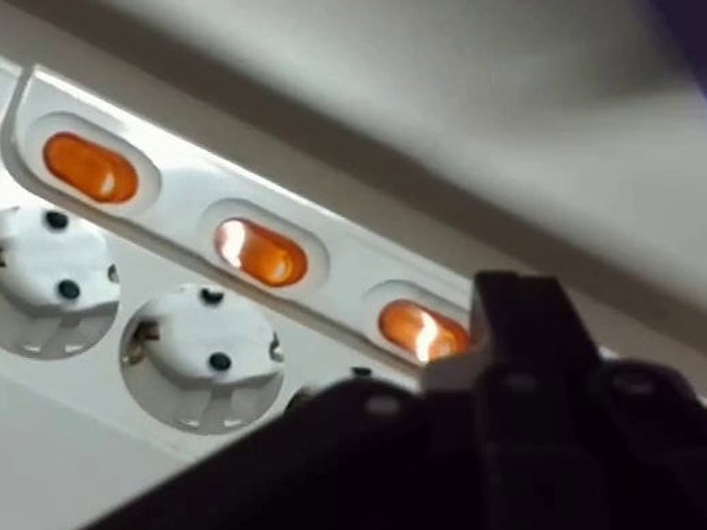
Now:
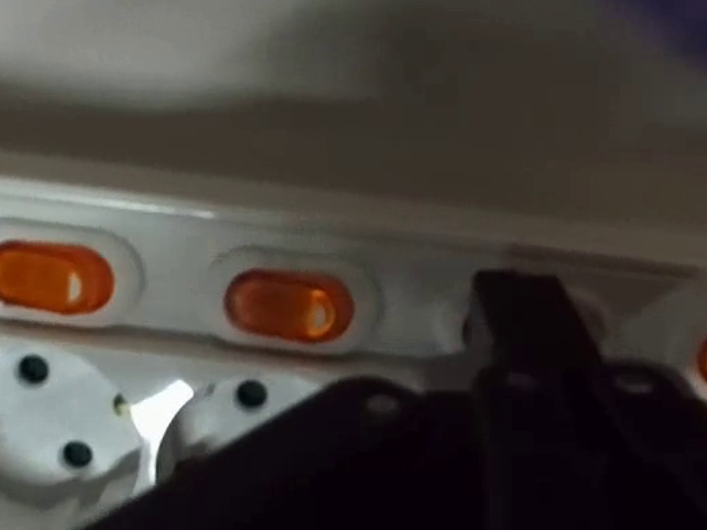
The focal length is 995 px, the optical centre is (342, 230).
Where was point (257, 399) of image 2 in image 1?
[362, 370]
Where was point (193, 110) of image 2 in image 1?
[389, 134]
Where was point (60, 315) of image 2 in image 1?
[259, 281]
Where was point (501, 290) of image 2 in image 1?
on the gripper
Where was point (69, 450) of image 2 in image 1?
[215, 357]
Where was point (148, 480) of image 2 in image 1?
[277, 413]
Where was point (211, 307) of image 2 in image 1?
[368, 314]
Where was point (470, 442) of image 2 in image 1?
on the gripper
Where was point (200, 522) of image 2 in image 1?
on the gripper
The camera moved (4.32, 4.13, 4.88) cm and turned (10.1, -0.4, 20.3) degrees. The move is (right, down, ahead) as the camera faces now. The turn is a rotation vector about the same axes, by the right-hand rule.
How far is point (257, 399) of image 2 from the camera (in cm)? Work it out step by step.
In image 1: (362, 370)
Lens distortion: small
With the camera's turn undone = (362, 370) rotated by (-10.1, 0.4, -20.3) degrees = (451, 534)
Disparity in x = 451 − 257 = 194 px
Pixels from centre = 451 − 342 = 109 px
Depth = (focal length × move right − pixels from centre × move ahead) / disparity = (995 × 4.32 − 109 × 4.88) / 194 = (4298.4 − 531.92) / 194 = 3766.48 / 194 = 19.4 cm
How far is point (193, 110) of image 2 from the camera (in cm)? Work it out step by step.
In image 1: (389, 134)
Lens distortion: small
With the camera's turn undone = (389, 134) rotated by (-10.1, 0.4, -20.3) degrees = (390, 295)
Disparity in x = 390 − 193 = 197 px
Pixels from centre = 390 − 342 = 48 px
Depth = (focal length × move right − pixels from centre × move ahead) / disparity = (995 × 4.32 − 48 × 4.88) / 197 = (4298.4 − 234.24) / 197 = 4064.16 / 197 = 20.6 cm
